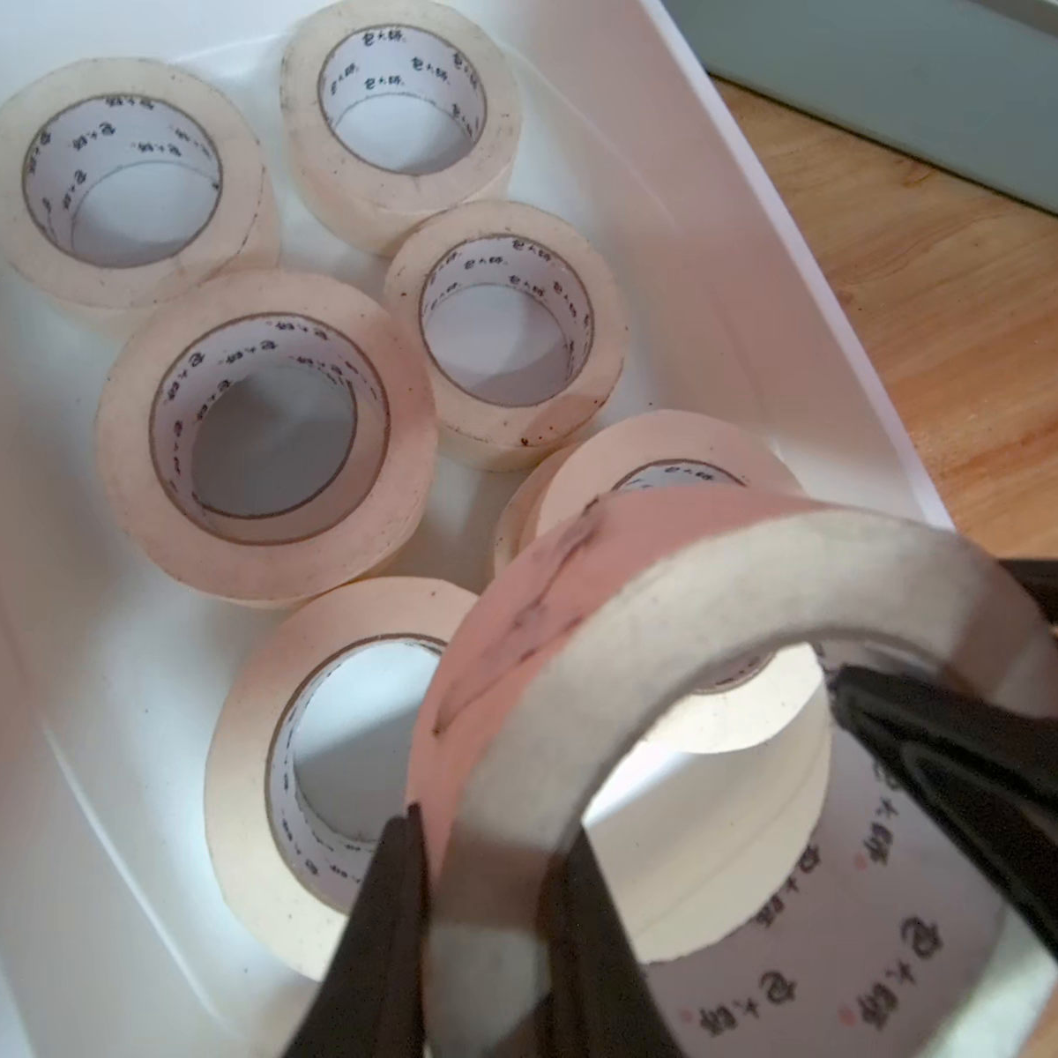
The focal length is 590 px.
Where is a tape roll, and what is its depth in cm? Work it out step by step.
Position in the image: (367, 49)
Edges: (292, 166), (503, 55)
Size in pixels = √((503 − 292)² + (166 − 55)²) = 238 px
Actual size ≈ 11.6 cm
Distance = focal length × actual size / size in pixels = 590 × 11.6 / 238 = 28.8 cm
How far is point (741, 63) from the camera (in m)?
0.330
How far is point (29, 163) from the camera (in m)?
0.249
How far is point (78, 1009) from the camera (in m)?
0.164
